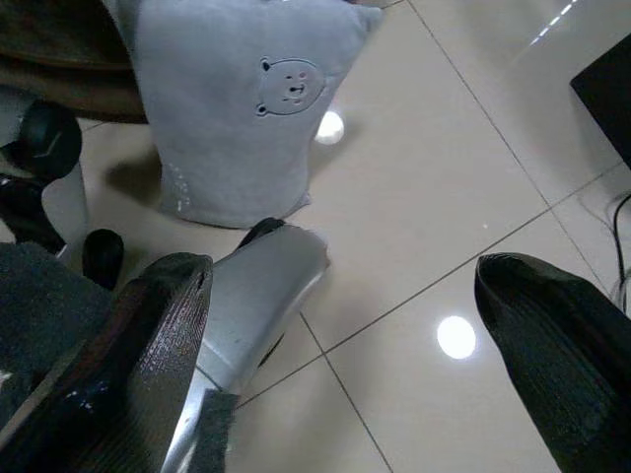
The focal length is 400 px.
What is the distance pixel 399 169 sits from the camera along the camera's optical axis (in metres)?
0.79

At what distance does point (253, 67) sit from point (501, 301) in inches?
15.52

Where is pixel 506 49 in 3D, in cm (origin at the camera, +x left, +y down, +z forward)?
(-43.8, -41.3, 89.9)

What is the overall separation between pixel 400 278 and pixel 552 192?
39.2 centimetres

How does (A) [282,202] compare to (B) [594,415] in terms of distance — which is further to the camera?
(A) [282,202]

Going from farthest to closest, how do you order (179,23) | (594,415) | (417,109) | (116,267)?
(417,109) → (116,267) → (179,23) → (594,415)

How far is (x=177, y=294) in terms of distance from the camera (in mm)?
78

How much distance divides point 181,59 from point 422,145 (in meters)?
0.54

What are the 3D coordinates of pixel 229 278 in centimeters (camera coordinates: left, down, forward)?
(5.5, 3.0, 26.8)

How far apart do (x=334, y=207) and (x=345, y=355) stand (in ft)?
0.88

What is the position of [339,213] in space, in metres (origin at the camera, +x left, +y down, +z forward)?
(-0.051, -0.036, 0.754)

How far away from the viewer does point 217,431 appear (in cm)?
18.6

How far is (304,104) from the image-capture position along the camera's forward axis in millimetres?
470

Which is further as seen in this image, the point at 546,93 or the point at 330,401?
the point at 546,93

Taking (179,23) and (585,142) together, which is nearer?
(179,23)

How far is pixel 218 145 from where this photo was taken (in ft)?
1.67

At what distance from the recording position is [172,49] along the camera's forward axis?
411 mm

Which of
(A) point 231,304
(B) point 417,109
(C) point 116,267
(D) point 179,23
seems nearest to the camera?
(A) point 231,304

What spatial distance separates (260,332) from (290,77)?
0.30m

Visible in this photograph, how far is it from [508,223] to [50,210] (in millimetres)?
779

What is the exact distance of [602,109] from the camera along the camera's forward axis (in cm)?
88.5

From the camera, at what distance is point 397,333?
0.72 m

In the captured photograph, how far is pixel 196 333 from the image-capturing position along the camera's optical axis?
96 mm
